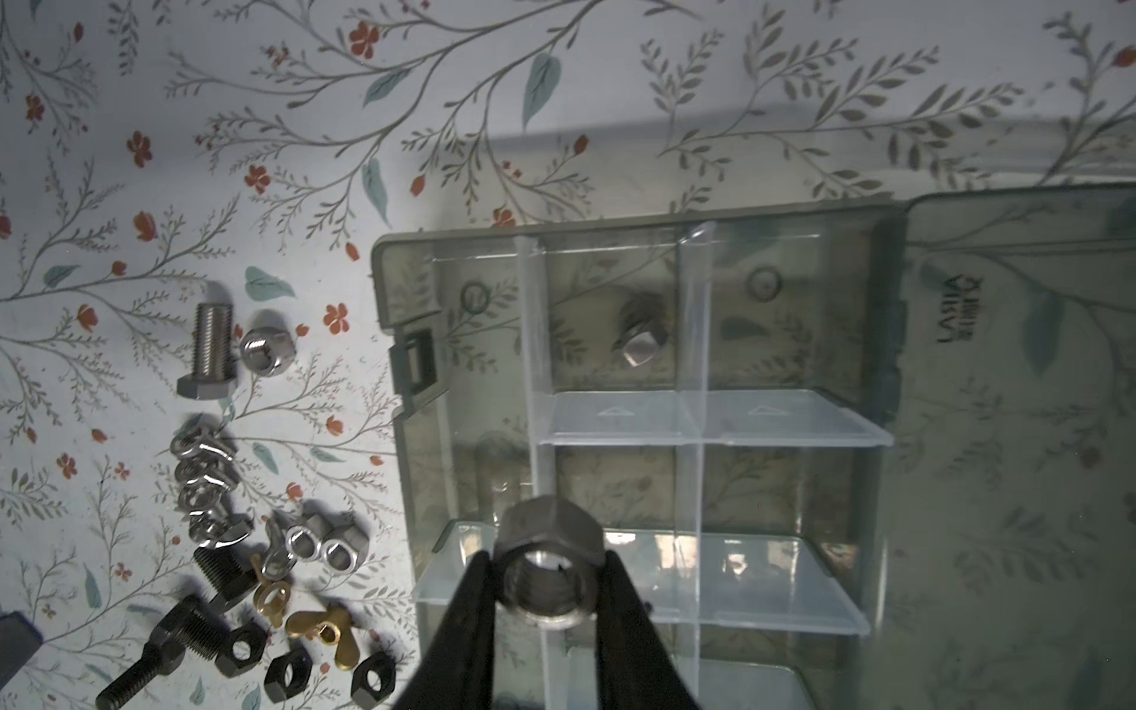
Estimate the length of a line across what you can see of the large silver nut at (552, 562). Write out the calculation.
Actual size ≈ 2.3 cm
Endpoints: (493, 551), (597, 572)
Size in pixels = √((597 - 493)² + (572 - 551)²) = 106 px
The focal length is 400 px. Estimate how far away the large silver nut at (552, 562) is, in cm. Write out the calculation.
Depth = focal length · actual size / size in pixels = 400 · 2.3 / 106 = 8.7 cm
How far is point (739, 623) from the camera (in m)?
0.158
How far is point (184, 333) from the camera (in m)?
0.242
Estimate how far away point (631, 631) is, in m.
0.070
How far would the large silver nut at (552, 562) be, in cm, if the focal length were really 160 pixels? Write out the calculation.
Depth = focal length · actual size / size in pixels = 160 · 2.3 / 106 = 3.5 cm
